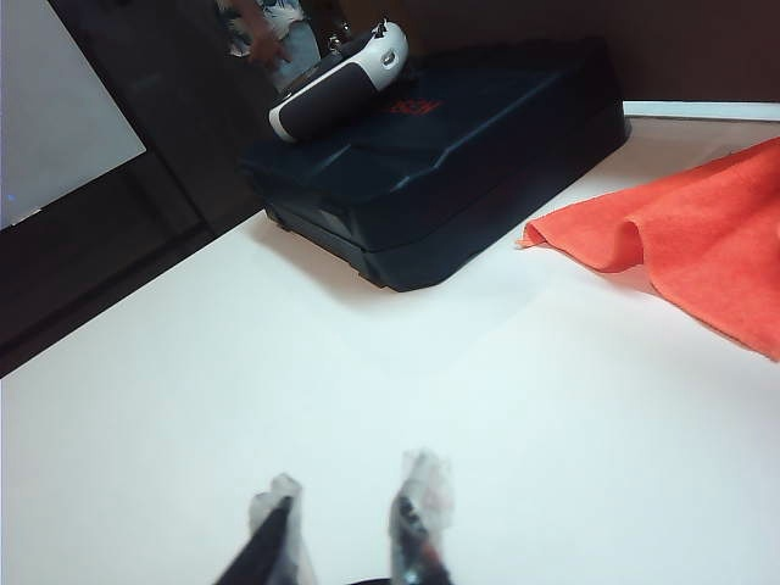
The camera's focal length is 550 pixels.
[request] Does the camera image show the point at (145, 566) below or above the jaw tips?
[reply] In the camera image, the point at (145, 566) is below the jaw tips.
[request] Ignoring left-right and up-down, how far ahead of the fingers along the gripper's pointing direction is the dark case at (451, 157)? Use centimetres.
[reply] Close to 33.9cm.
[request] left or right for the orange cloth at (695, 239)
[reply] Right, I think.
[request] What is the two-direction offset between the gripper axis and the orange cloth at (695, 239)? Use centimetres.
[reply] The gripper should go 18.1cm to the right and 6.6cm down.
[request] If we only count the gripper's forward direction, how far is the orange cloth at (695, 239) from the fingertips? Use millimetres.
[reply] 240mm.
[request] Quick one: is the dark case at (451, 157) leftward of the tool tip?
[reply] No
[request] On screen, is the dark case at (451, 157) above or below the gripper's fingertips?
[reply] In the photo, the dark case at (451, 157) is above the gripper's fingertips.
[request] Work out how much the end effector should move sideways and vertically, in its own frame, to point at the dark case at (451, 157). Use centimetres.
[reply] In the tool frame, pointing the fingers straight at the dark case at (451, 157) calls for a shift of 4.2cm to the right and 4.9cm down.
